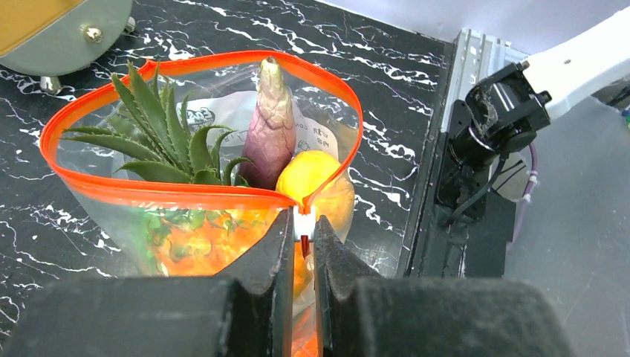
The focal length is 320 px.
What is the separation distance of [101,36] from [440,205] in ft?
1.724

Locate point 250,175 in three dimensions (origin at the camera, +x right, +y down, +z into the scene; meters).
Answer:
(-0.041, -0.004, 0.224)

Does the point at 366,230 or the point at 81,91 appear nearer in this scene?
the point at 366,230

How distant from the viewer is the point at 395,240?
41.4 centimetres

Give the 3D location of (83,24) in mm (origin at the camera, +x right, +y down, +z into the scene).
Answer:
(-299, -208, 421)

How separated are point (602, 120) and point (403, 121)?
0.371m

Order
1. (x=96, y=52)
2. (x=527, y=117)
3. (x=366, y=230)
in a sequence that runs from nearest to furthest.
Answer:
1. (x=527, y=117)
2. (x=366, y=230)
3. (x=96, y=52)

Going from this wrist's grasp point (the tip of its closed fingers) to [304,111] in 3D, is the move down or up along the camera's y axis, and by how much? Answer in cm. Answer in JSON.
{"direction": "up", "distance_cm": 6.4}

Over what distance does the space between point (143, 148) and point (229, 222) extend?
0.259ft

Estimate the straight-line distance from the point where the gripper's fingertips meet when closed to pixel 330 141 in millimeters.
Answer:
75

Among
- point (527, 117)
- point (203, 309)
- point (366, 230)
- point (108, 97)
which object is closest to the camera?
point (203, 309)

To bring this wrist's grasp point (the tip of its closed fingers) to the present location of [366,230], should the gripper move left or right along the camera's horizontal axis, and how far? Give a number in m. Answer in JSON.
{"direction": "right", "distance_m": 0.076}

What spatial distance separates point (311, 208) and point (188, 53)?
0.474m

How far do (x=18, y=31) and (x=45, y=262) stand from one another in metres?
0.263

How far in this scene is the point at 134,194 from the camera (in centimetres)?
13.7

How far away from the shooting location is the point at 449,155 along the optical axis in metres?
0.470

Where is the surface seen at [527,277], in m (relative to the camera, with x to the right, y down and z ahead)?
(0.283, 0.125, 0.411)

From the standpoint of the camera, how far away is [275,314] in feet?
0.209

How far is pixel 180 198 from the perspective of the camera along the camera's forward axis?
14.0cm

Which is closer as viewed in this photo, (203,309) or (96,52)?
(203,309)

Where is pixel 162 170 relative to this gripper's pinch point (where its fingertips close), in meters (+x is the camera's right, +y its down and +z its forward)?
(-0.082, -0.025, 0.034)

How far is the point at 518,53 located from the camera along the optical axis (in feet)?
1.996

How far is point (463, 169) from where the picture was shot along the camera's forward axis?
18.02 inches

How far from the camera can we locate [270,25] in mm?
565

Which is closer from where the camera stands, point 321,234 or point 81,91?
point 321,234

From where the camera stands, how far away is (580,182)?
0.491 meters

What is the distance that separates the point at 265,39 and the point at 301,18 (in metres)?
0.090
